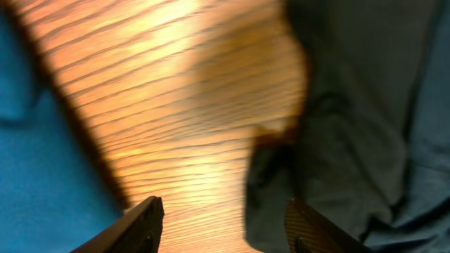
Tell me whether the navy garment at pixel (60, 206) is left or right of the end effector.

Easy: left.

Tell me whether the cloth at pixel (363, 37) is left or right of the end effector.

Easy: right.

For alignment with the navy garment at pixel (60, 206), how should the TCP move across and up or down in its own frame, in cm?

Move 11.2 centimetres left and 4.4 centimetres down.

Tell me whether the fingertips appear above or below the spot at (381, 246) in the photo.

The fingertips appear above the spot at (381, 246) in the photo.

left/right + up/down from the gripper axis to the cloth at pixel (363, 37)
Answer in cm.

It's 8.3 centimetres right and 6.3 centimetres up in the gripper's frame.

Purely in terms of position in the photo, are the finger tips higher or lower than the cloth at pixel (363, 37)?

The finger tips are lower in the photo.

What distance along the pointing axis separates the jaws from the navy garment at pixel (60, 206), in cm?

Estimated 4.5 centimetres.

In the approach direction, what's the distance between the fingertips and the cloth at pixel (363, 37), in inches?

2.9 inches ahead.

